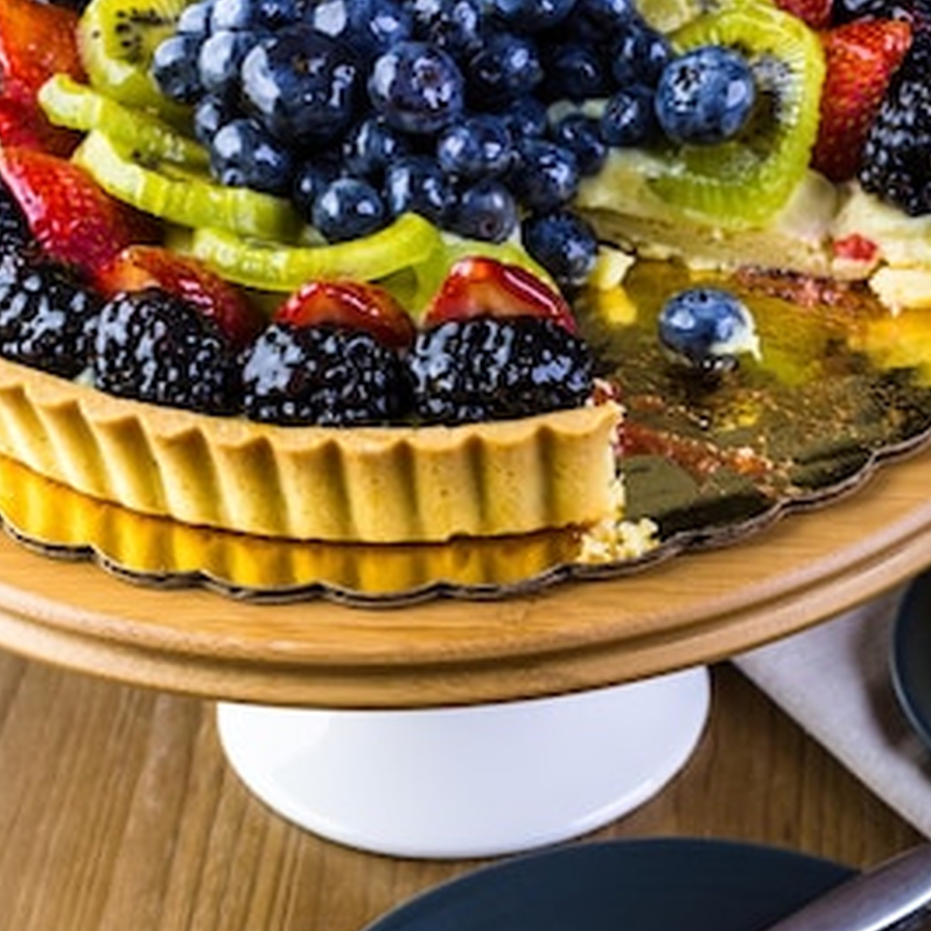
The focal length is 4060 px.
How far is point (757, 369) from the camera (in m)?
0.89
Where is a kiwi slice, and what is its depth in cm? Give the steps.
Pixel: (183, 190)
Endpoints: (78, 152), (292, 232)
Apparent span = √((292 − 78)² + (232 − 152)²) = 228 px
Actual span ≈ 5.0 cm
Depth = focal length × actual span ÷ apparent span = 4060 × 5.0 ÷ 228 = 89.0 cm
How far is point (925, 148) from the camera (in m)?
0.91
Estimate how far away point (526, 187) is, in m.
0.91
